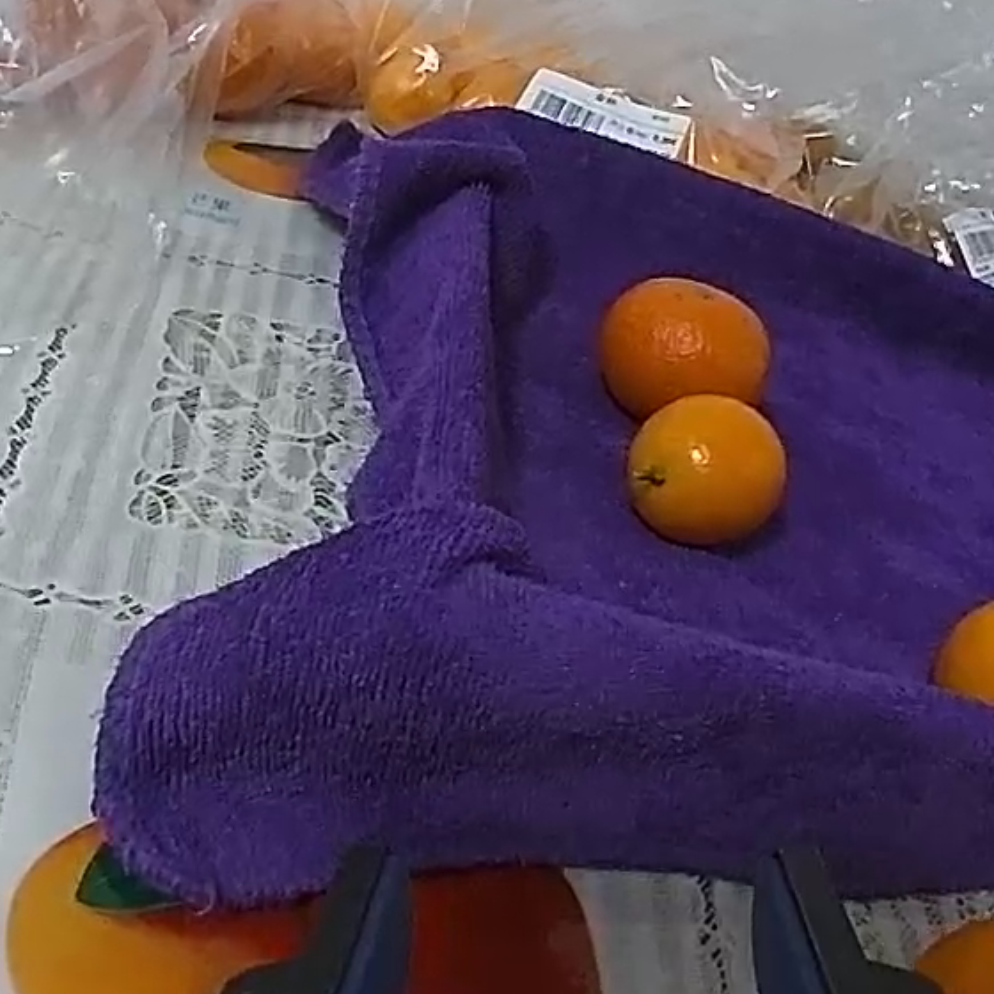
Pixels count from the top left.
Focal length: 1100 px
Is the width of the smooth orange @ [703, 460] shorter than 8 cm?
Yes.

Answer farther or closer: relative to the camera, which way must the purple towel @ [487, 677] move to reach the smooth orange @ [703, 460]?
Farther.

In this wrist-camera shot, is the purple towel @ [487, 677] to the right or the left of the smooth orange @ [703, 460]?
Left.

